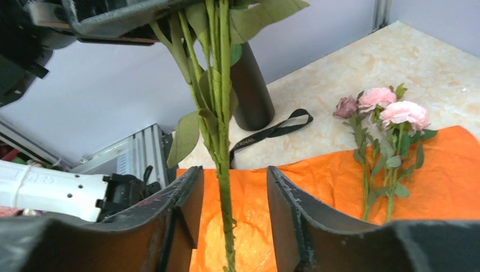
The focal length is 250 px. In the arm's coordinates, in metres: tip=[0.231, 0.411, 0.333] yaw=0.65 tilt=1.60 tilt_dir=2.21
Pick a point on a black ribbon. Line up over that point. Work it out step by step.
Black ribbon: at (277, 130)
Going straight down, the gripper lands at: (233, 171)
Offset right in the image ≈ 0.008 m
Offset up in the image ≈ 0.304 m
Image right, in the arm's axes = (cos(yaw), sin(yaw)) = (cos(0.65), sin(0.65)) = (0.796, 0.605)
Image up, in the arm's axes = (-sin(yaw), cos(yaw)) = (-0.605, 0.796)
Move = offset right · image right + offset up · image up = 0.008 · (0.796, 0.605) + 0.304 · (-0.605, 0.796) = (-0.178, 0.247) m
Target = tip + move = (0.231, 0.411) + (-0.178, 0.247) = (0.053, 0.658) m
Length of the move = √((-0.178)² + 0.247²) = 0.304 m
Lined up before the move (within 0.02 m)? 0.304 ≥ 0.02, so no
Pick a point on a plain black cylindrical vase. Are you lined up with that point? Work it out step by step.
Plain black cylindrical vase: at (254, 114)
Going straight down, the gripper lands at: (233, 171)
Offset right in the image ≈ -0.034 m (measured in the arm's xy plane; from this camera angle, the point appears right of the landing spot)
Offset up in the image ≈ 0.320 m
Image right, in the arm's axes = (cos(yaw), sin(yaw)) = (cos(0.65), sin(0.65)) = (0.796, 0.605)
Image up, in the arm's axes = (-sin(yaw), cos(yaw)) = (-0.605, 0.796)
Move = offset right · image right + offset up · image up = -0.034 · (0.796, 0.605) + 0.320 · (-0.605, 0.796) = (-0.221, 0.234) m
Target = tip + move = (0.231, 0.411) + (-0.221, 0.234) = (0.010, 0.645) m
Length of the move = √((-0.221)² + 0.234²) = 0.322 m
Lined up (within 0.02 m)? 0.322 ≥ 0.02, so no
